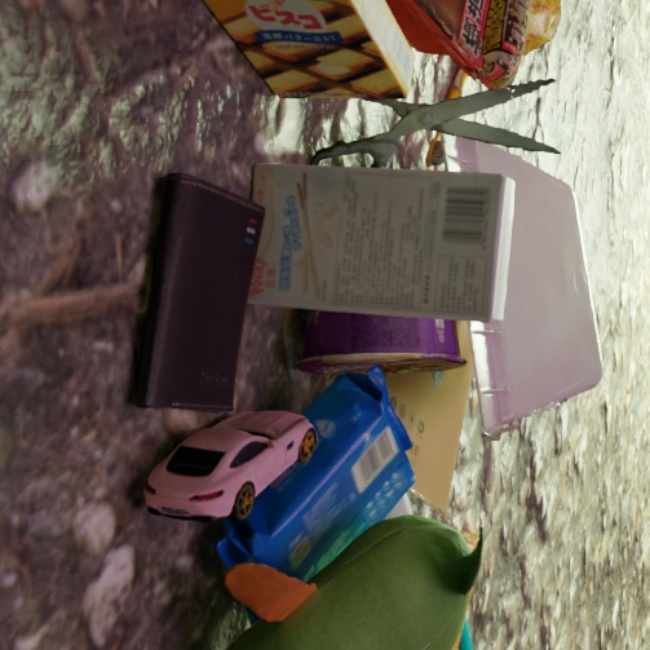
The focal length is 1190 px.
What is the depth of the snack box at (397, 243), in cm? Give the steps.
Endpoints: (259, 231), (509, 250)
Real size ≈ 14.6 cm
Apparent size = √((509 − 259)² + (250 − 231)²) = 251 px
Depth = focal length × real size / apparent size = 1190 × 14.6 / 251 = 69.2 cm
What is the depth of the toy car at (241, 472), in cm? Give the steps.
Endpoints: (172, 517), (288, 410)
Real size ≈ 8.6 cm
Apparent size = √((288 − 172)² + (517 − 410)²) = 158 px
Depth = focal length × real size / apparent size = 1190 × 8.6 / 158 = 64.8 cm
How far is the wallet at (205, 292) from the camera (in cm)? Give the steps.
Endpoints: (211, 183), (182, 410)
Real size ≈ 12.4 cm
Apparent size = √((211 − 182)² + (410 − 183)²) = 229 px
Depth = focal length × real size / apparent size = 1190 × 12.4 / 229 = 64.4 cm
